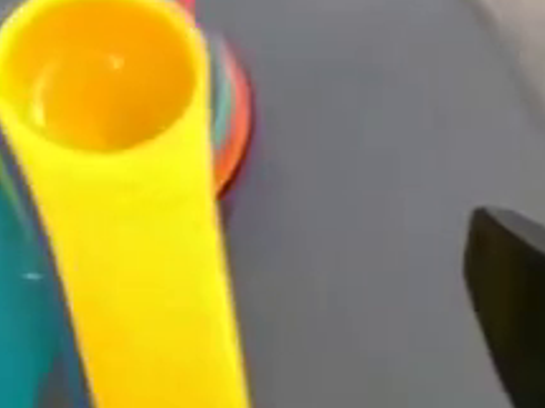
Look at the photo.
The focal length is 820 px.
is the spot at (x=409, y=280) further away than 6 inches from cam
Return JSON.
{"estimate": true}
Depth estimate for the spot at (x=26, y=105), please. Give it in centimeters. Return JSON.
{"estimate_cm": 19.2}
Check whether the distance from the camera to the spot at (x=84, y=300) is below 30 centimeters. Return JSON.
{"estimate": true}
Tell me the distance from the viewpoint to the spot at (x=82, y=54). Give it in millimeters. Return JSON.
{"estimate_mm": 199}
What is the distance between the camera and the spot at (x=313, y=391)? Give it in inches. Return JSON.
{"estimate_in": 9.3}
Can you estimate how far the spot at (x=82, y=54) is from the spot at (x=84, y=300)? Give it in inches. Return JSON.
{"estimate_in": 2.5}
